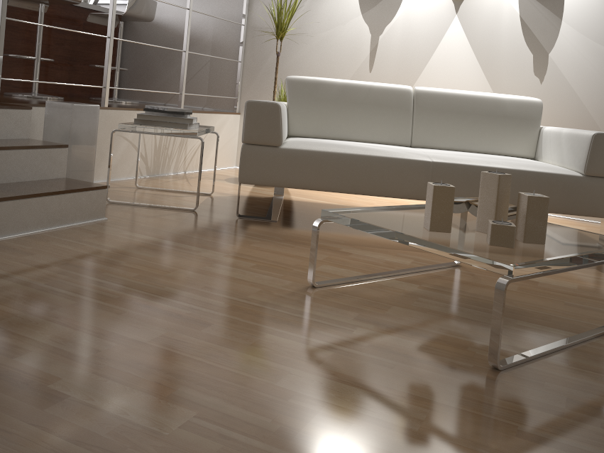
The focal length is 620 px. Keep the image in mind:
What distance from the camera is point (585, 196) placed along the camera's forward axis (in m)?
2.87

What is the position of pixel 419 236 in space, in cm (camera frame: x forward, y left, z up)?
(177, -33, -2)

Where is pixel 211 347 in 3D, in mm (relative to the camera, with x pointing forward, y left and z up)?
(1528, 213, -278)

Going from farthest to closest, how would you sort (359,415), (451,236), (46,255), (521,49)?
(521,49) → (46,255) → (451,236) → (359,415)

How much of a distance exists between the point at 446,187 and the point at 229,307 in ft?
2.33

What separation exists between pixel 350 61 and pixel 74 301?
3.29 metres

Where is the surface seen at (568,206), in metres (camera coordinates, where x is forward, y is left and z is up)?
(2.89, -1.22, 0.09)

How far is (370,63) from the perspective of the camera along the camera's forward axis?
4.47 m

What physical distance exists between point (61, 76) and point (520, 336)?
13.9 feet

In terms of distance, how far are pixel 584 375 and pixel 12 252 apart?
1754 mm

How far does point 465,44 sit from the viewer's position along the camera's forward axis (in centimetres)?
416

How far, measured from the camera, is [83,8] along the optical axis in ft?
16.1

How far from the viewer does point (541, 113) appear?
345 cm

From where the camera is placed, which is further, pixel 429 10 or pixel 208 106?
pixel 208 106

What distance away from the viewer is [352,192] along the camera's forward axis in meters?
2.89

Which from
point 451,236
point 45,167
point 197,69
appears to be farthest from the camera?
point 197,69

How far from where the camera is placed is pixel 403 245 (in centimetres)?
282

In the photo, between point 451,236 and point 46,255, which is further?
point 46,255

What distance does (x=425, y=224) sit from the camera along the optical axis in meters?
1.89

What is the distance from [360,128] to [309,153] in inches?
26.6

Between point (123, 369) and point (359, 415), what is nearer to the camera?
point (359, 415)

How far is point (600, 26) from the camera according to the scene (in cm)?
380

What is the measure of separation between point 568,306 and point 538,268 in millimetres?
639
